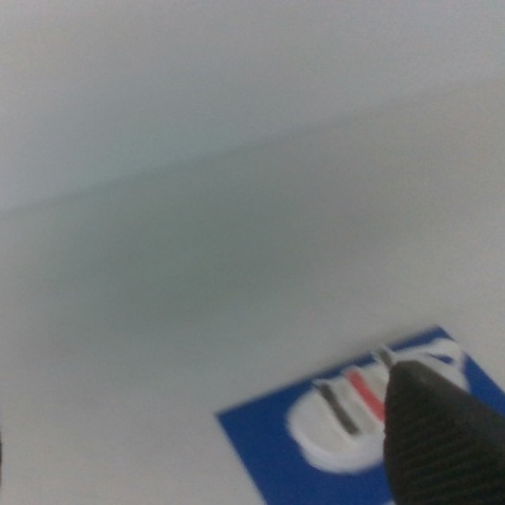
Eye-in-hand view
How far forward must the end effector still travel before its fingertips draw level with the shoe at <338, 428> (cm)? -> 24.5 centimeters.
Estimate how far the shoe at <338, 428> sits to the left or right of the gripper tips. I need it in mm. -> That's 107 millimeters right.
